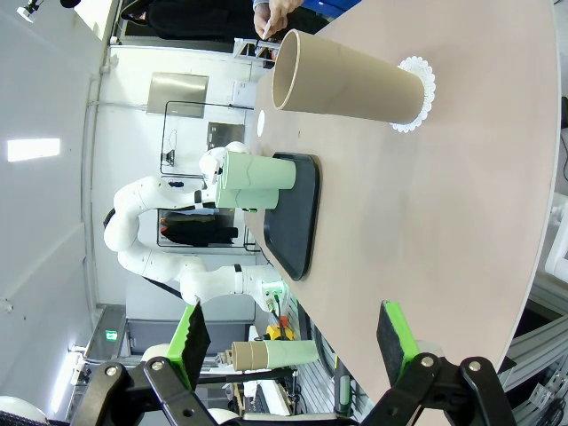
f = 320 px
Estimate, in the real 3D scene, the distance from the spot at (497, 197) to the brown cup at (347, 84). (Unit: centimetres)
17 centimetres
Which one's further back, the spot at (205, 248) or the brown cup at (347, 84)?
The spot at (205, 248)
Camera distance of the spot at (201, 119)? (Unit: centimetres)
417 centimetres
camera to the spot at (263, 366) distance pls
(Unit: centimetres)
84 centimetres
